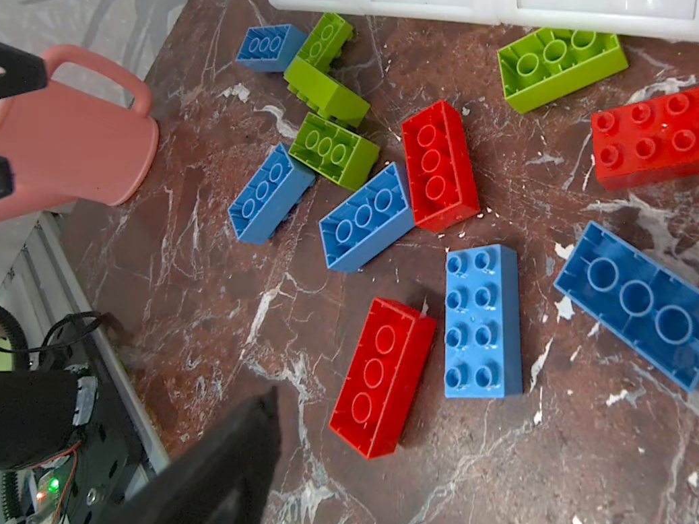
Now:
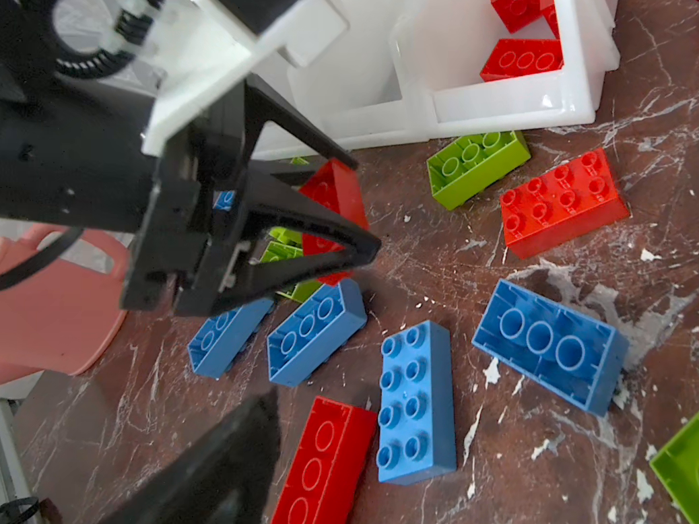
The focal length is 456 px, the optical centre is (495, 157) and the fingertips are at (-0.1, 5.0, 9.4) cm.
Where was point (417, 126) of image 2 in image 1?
[488, 7]
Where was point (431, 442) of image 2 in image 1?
[502, 374]
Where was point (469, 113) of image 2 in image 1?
[561, 2]
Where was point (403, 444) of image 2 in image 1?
[473, 370]
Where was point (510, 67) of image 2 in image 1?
out of view
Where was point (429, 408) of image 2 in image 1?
[501, 339]
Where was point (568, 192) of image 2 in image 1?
[685, 132]
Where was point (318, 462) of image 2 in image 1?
[380, 363]
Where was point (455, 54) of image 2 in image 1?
out of view
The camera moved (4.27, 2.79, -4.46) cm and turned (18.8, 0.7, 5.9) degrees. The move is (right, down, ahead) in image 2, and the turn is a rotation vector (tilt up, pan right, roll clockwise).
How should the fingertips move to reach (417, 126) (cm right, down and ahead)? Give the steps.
In image 1: (488, 7)
Lens distortion: small
Without the rotation = (488, 7) rotated by (-18.8, -0.7, -5.9) degrees = (476, 163)
Disparity in x = 476 - 417 = 59 px
Pixels from centre = 476 - 495 = -19 px
Depth = (focal length × move right - pixels from centre × move ahead) / disparity = (456 × 4.27 - (-19) × (-4.46)) / 59 = (1947.12 - 84.74) / 59 = 1862.38 / 59 = 31.6 cm
Right of the camera ≈ -5.4 cm
Down from the camera ≈ -2.0 cm
Offset = (right, down, depth) - fingertips = (-5.4, -2.0, 31.6) - (-0.1, 5.0, 9.4) = (-5.3, -7.0, 22.2) cm
Between the fingers? no
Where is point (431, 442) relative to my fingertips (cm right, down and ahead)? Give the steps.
In image 1: (502, 374)
Lens distortion: small
Without the rotation = (502, 374) rotated by (-18.8, -0.7, -5.9) degrees = (535, 598)
Disparity in y = 598 - 442 = 156 px
Pixels from centre = 598 - 157 = 441 px
Depth = (focal length × move down - pixels from centre × move ahead) / disparity = (456 × 2.79 - 441 × (-4.46)) / 156 = (1272.24 - (-1966.86)) / 156 = 3239.1 / 156 = 20.8 cm
Right of the camera ≈ -2.9 cm
Down from the camera ≈ 12.2 cm
Offset = (right, down, depth) - fingertips = (-2.9, 12.2, 20.8) - (-0.1, 5.0, 9.4) = (-2.8, 7.2, 11.4) cm
Between the fingers? no
